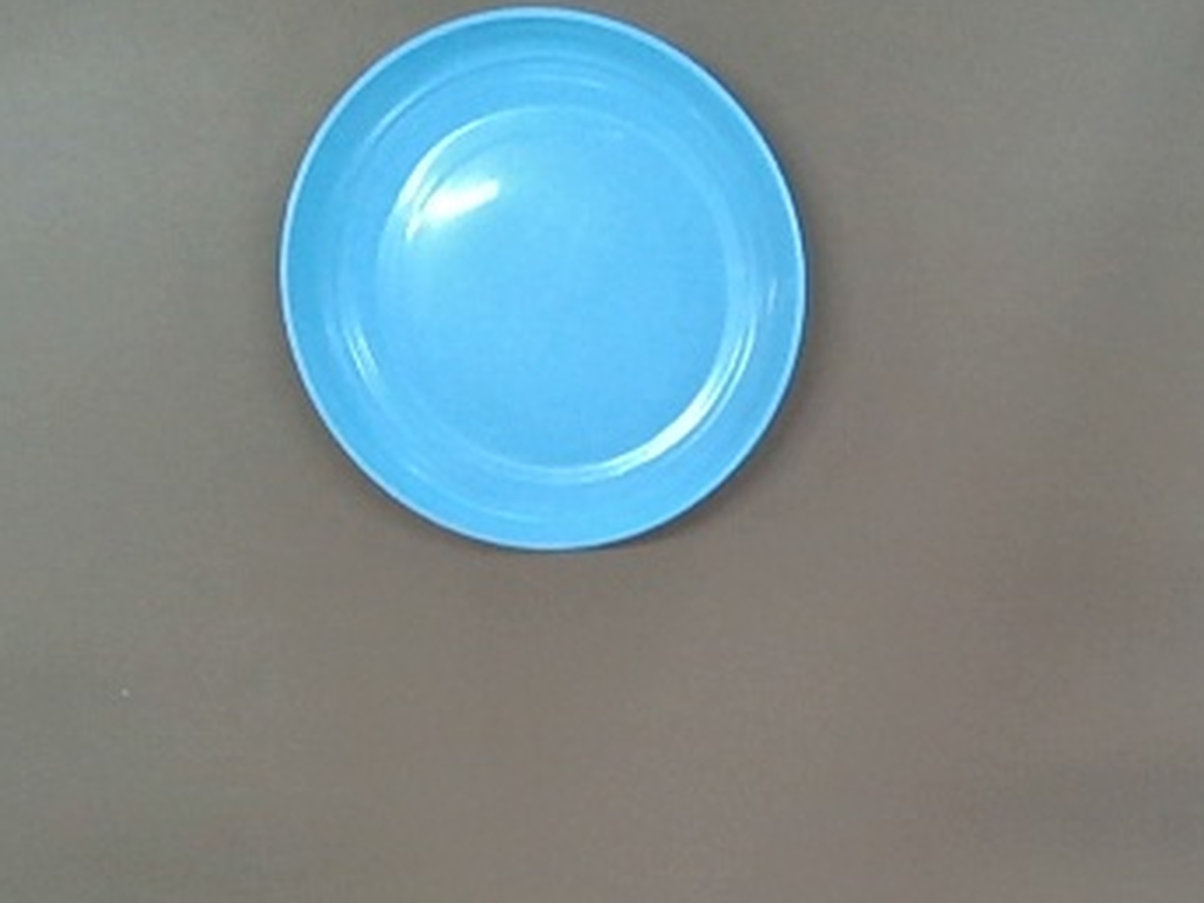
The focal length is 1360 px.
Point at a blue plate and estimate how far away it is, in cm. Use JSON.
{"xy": [547, 257], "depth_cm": 52.3}
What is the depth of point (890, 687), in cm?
57.1
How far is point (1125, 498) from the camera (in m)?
0.549
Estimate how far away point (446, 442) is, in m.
0.540
